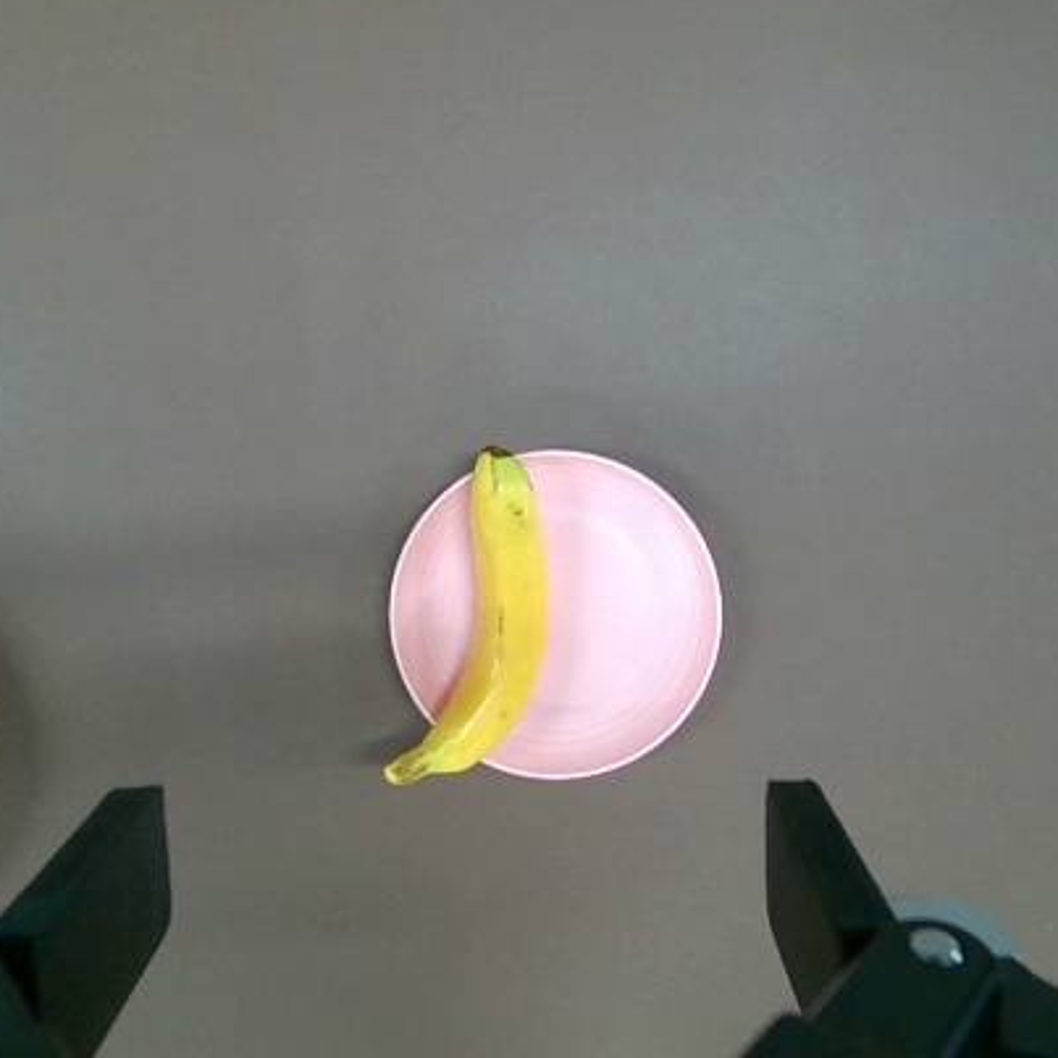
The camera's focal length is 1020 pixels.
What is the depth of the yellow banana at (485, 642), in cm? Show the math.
Actual size ~ 17.8 cm
Opposite edges: (446, 774), (532, 484)
Size in the image = sqrt((532 - 446)**2 + (774 - 484)**2) = 302 px
Depth = focal length * actual size / size in the image = 1020 * 17.8 / 302 = 60.1 cm
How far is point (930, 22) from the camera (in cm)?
60.1
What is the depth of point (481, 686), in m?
0.590
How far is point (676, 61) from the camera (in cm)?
60.6
